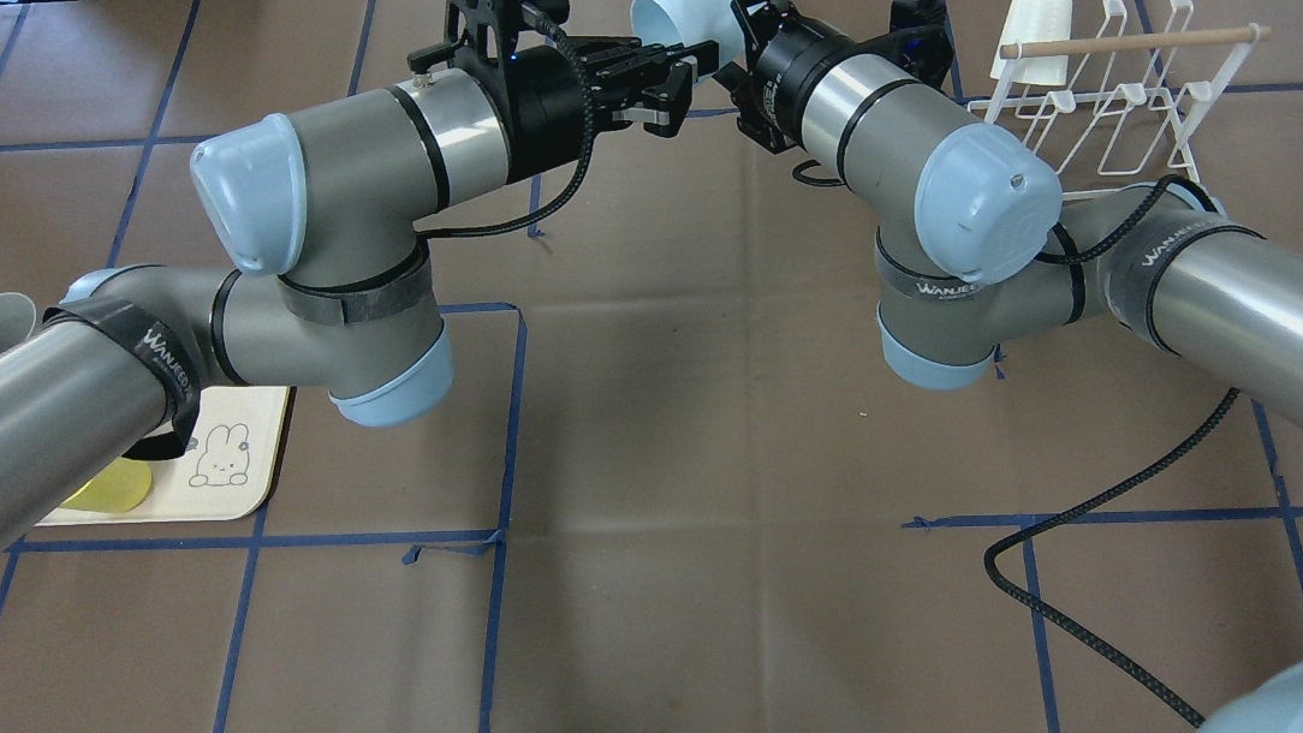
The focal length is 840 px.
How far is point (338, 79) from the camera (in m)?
1.039
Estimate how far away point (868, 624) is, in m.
0.745
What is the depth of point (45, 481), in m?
0.387
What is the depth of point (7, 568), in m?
0.806
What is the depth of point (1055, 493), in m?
0.785
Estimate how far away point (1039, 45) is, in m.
0.783
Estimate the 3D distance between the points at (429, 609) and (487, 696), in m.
0.096
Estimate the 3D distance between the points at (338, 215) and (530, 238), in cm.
49.6
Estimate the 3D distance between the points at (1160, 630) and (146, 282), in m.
0.813
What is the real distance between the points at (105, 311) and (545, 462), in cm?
42.7
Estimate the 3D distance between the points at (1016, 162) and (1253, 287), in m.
0.128
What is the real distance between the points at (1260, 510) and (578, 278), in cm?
70.0
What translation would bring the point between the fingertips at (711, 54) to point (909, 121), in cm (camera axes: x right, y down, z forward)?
11.3, 8.2, -14.8
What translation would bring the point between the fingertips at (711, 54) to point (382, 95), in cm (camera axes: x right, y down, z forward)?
-17.5, 6.8, -15.0
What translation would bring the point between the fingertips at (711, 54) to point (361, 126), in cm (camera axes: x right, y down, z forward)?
-17.9, 8.9, -16.8
